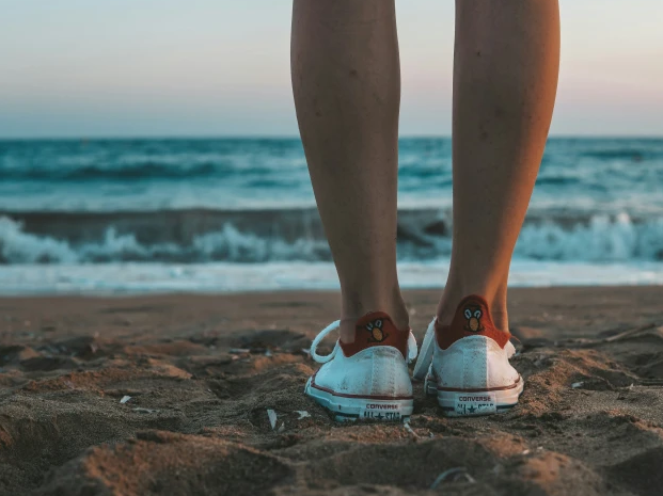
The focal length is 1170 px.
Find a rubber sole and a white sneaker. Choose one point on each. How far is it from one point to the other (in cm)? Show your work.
Rubber sole: pixel (361, 406), depth ≈ 102.7 cm
White sneaker: pixel (469, 363), depth ≈ 104.2 cm
Difference across the image ≈ 10.2 cm
Depth difference = 104.2 − 102.7 = 1.5 cm
Distance = √(difference across the image² + depth difference²) = √(10.2² + 1.5²) = 10.3 cm
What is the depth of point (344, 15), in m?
0.991
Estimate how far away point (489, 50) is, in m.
1.007
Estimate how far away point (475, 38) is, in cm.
101.2
